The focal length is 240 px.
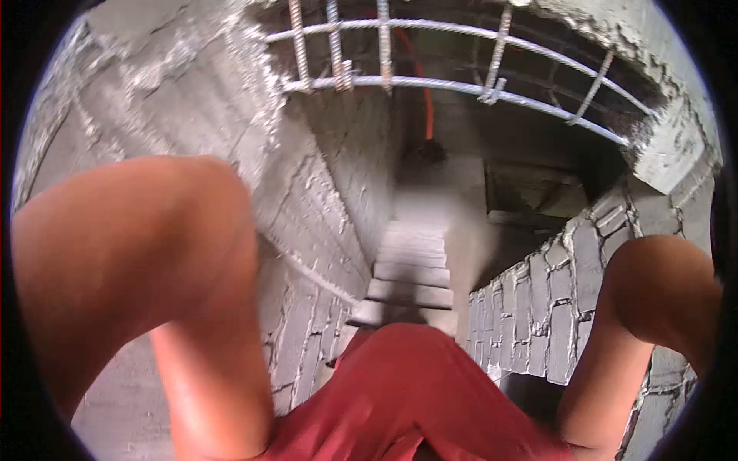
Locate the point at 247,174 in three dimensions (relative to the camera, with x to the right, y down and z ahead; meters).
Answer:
(-0.197, -0.083, 0.333)

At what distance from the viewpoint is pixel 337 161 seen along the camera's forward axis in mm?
911

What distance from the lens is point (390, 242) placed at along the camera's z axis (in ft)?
7.971

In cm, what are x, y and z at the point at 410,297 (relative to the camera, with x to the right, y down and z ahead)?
(29.4, 54.2, 170.5)

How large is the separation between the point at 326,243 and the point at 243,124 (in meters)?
0.539

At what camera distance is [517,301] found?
1.319 meters

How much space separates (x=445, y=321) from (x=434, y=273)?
1.539ft

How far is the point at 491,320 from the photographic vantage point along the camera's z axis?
5.593ft

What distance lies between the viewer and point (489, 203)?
3253 mm

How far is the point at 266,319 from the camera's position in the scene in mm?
550

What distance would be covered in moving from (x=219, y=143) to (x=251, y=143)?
2.81 inches

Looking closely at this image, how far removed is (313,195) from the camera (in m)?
0.634

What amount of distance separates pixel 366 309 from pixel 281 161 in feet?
4.340

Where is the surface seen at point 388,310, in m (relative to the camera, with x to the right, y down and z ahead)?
(0.125, 0.624, 1.649)

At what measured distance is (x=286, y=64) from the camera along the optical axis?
32.7 cm

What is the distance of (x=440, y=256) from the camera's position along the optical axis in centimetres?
223.9
